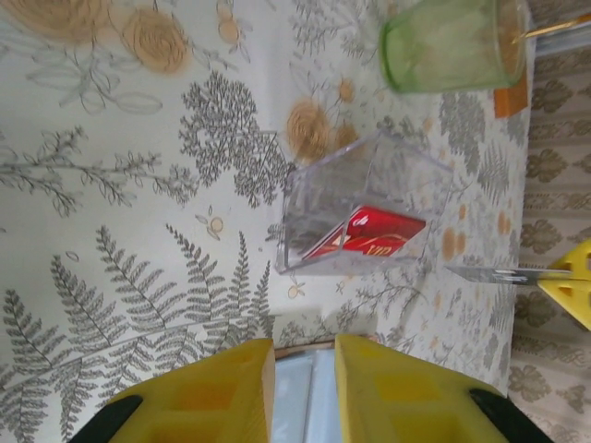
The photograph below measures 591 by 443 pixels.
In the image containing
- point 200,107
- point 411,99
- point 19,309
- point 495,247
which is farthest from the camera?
point 495,247

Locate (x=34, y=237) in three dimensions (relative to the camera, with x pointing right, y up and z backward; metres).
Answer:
(-0.098, -0.006, -0.133)

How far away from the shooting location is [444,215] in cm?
40.5

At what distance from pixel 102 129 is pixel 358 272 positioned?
19.6cm

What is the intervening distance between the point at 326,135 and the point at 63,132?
6.29 inches

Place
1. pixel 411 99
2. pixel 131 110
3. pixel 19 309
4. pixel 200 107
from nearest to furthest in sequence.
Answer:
pixel 19 309 < pixel 131 110 < pixel 200 107 < pixel 411 99

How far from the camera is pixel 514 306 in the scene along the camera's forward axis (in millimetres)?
711

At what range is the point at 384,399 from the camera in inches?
2.47

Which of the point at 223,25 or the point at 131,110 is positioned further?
the point at 223,25

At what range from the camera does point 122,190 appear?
0.154m

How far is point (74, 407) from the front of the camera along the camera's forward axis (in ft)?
0.474

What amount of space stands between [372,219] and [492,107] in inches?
16.42

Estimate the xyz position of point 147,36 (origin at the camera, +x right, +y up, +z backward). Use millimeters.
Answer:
(-67, 83, -159)

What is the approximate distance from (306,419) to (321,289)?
8.5cm

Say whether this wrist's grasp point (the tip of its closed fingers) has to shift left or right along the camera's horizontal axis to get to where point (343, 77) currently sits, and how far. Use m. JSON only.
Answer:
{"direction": "right", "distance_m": 0.031}

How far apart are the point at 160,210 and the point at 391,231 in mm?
143

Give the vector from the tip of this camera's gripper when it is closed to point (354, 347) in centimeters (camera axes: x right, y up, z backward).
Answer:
(1.1, 0.6, 1.2)

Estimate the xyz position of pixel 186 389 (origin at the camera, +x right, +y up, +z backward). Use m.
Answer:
(-0.023, -0.034, -0.072)

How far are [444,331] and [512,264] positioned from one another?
299 mm

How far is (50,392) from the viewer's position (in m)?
0.138

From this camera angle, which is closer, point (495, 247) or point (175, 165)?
point (175, 165)

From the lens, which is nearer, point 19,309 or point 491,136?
point 19,309

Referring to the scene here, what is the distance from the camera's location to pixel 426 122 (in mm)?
361

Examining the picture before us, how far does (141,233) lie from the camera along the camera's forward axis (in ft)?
0.529

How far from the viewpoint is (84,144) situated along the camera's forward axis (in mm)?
143

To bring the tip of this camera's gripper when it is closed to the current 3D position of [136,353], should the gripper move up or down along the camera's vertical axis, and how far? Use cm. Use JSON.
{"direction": "down", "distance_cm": 2.5}

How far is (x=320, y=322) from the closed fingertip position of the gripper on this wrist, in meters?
0.167
